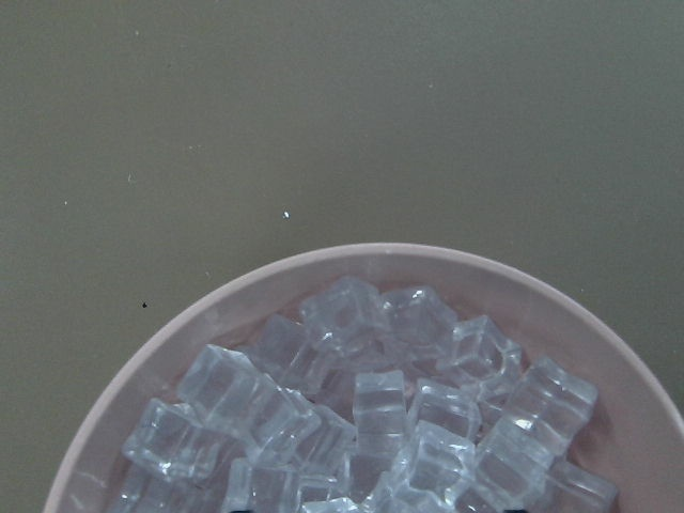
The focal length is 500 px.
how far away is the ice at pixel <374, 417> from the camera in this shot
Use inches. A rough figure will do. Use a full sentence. By my estimate, the ice at pixel <374, 417> is 8 in from the camera.
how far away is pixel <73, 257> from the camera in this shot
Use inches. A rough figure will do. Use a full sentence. By my estimate, pixel <73, 257> is 10 in from the camera.
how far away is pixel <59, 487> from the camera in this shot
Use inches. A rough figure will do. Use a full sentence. By my estimate, pixel <59, 487> is 5 in from the camera.
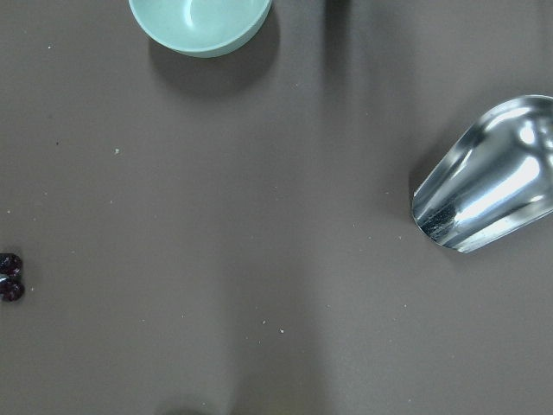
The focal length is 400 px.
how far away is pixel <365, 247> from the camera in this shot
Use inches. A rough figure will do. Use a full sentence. By my estimate, pixel <365, 247> is 15 in from the camera.
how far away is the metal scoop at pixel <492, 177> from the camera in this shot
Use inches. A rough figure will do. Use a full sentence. By my estimate, the metal scoop at pixel <492, 177> is 13 in from the camera.
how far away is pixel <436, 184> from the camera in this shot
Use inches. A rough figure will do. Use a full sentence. By my estimate, pixel <436, 184> is 14 in from the camera.
